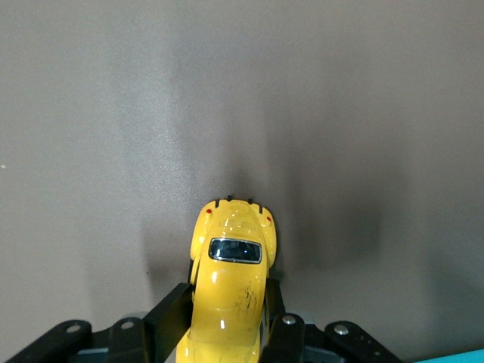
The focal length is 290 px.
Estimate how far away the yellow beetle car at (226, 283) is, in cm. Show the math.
Actual span ≈ 3.9 cm
Edge pixels: (190, 278), (265, 289)
Span in pixels = sqrt((265 - 190)^2 + (289 - 278)^2) = 76 px
Depth = focal length * actual span / span in pixels = 290 * 3.9 / 76 = 14.9 cm
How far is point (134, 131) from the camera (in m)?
0.162
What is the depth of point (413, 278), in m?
0.178
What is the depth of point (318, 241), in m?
0.173
